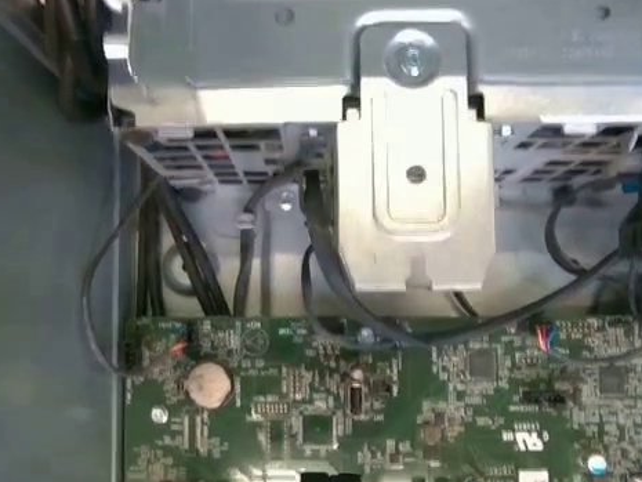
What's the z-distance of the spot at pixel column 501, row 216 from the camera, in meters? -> 0.270 m, roughly.
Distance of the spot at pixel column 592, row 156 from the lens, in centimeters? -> About 22.1 cm.
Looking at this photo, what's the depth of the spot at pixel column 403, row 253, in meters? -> I'd say 0.170 m.
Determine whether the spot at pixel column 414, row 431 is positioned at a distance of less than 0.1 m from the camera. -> no
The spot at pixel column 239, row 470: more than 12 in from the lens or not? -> no
